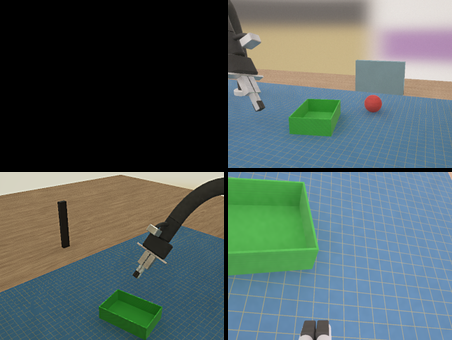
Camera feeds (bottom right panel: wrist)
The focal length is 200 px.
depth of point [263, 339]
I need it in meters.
About 0.191 m.

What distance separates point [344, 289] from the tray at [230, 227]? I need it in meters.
Somewhere around 0.164 m.

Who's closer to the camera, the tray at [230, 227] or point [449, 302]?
The tray at [230, 227] is nearer.

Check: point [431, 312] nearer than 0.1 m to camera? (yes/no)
No

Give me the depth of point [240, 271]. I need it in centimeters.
About 21.3 cm.

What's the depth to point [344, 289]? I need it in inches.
Depth: 9.7 in.

